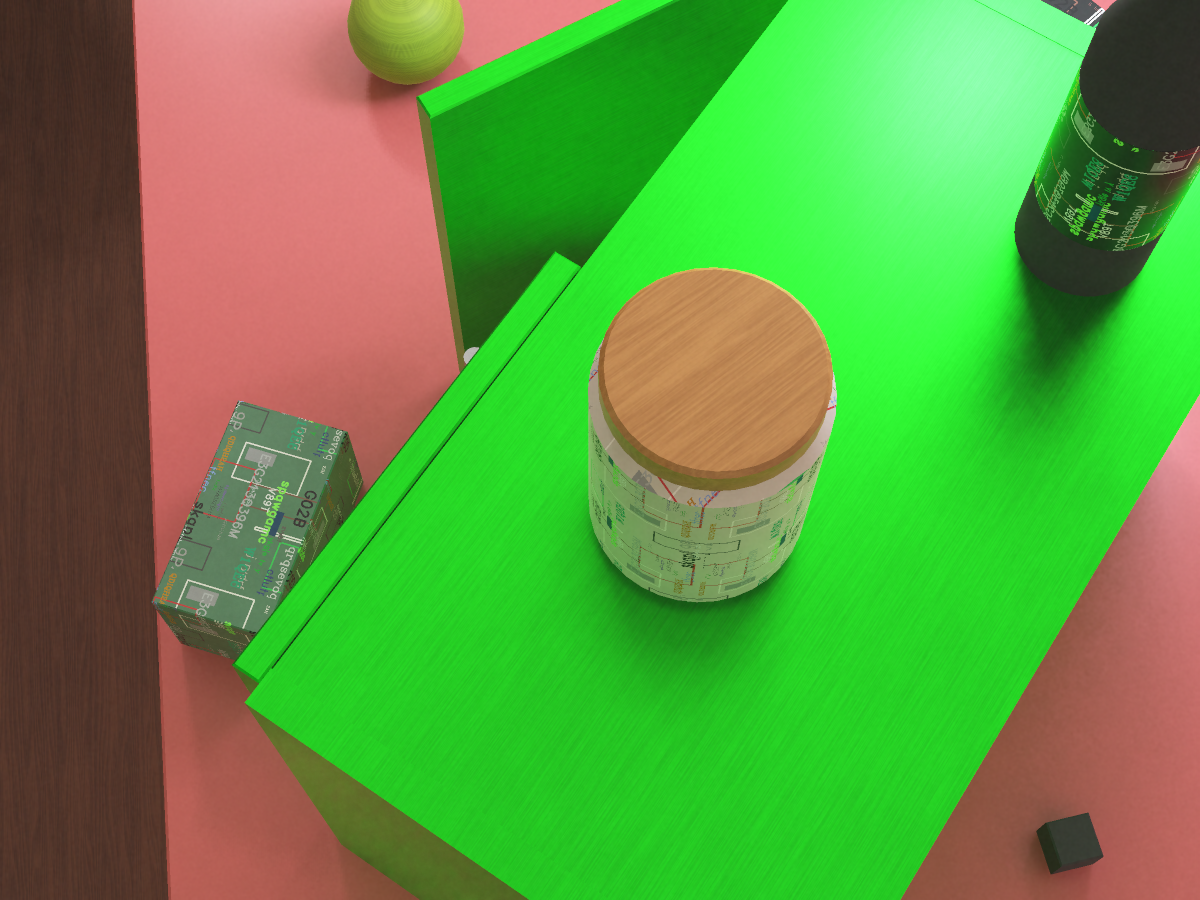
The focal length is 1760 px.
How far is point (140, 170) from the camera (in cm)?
114.3
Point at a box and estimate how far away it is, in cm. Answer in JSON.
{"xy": [255, 526], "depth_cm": 96.3}
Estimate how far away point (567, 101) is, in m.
0.861
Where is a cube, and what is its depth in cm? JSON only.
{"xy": [1069, 843], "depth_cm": 94.7}
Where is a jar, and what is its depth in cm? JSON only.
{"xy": [707, 432], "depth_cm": 60.6}
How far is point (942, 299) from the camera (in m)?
0.774
